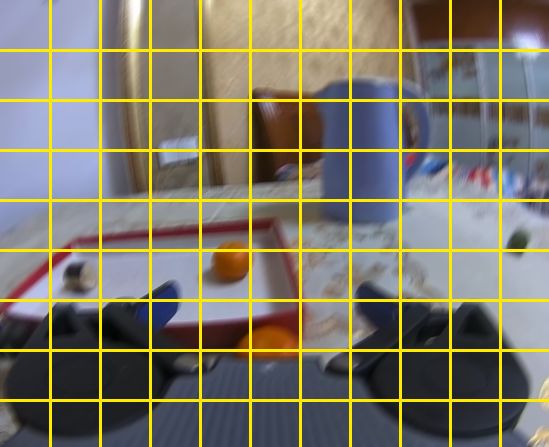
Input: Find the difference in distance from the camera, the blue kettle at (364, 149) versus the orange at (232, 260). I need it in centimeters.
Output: With the orange at (232, 260) set to zero depth, the blue kettle at (364, 149) sits at 11.4 cm.
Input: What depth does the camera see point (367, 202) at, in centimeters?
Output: Looking through the camera, point (367, 202) is about 40.1 cm away.
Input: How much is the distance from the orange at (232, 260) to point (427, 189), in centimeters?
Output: The orange at (232, 260) and point (427, 189) sit about 52.3 cm from each other.
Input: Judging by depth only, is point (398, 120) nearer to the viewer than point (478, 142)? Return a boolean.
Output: true
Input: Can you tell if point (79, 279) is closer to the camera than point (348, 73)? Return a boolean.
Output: true
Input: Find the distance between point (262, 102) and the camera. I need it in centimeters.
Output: Along the camera's viewing axis, point (262, 102) is 121.5 cm out.
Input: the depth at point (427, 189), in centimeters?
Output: Along the camera's viewing axis, point (427, 189) is 56.9 cm out.
